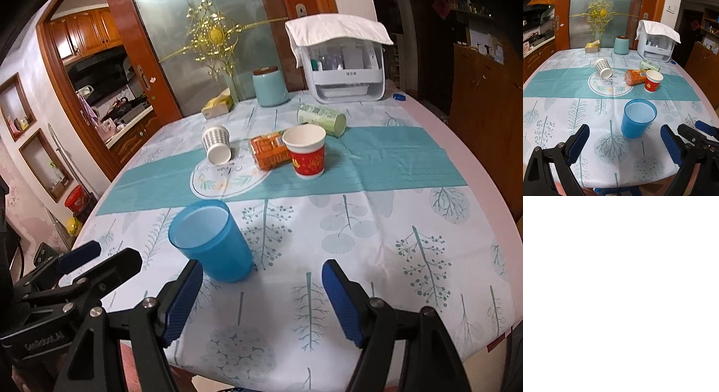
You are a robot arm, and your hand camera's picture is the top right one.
1. Estimate the distance from the camera to the blue cup at (638, 118). Use cm.
roughly 18.6 cm
2. Determine whether the checked cup at (603, 68) is wider than 2.4 cm. Answer yes or no.
yes
3. How far from the camera would you say the red cup at (653, 81) is? Use cm.
roughly 33.9 cm
